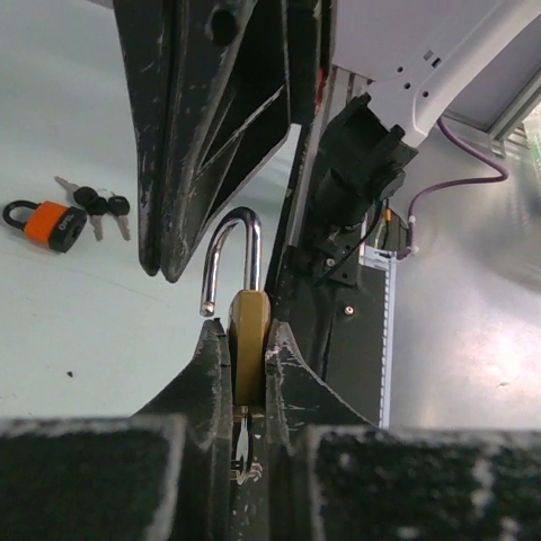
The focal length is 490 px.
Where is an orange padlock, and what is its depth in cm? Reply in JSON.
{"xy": [54, 224], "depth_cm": 45.2}
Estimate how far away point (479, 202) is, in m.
0.676
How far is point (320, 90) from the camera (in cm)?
18.3
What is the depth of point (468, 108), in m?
0.759
